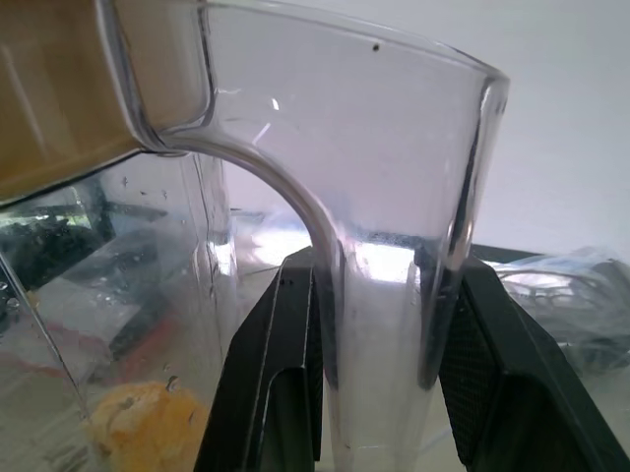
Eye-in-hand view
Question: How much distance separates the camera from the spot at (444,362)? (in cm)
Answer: ~7.4 centimetres

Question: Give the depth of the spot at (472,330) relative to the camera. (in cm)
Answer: ~6.5 centimetres

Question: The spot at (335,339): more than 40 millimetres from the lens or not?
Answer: yes

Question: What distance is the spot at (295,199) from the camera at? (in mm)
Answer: ~71 millimetres

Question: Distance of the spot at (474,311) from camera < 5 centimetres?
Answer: no

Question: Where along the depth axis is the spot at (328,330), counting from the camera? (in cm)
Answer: ~7.9 centimetres

